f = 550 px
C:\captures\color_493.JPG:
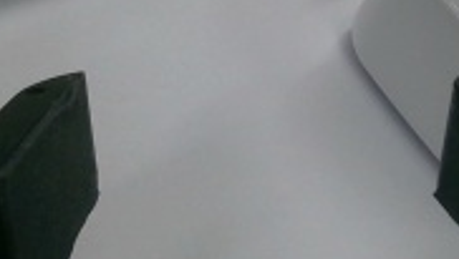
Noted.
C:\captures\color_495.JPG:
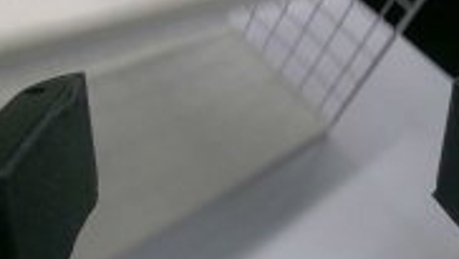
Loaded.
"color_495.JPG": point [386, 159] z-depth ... 48.8 cm
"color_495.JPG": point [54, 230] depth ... 8.6 cm
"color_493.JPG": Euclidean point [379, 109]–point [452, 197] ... 12.2 cm
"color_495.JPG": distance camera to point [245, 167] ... 40.7 cm
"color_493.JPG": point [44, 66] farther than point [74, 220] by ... 9.2 cm
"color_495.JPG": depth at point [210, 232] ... 37.2 cm
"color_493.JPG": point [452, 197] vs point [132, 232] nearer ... Point [452, 197]
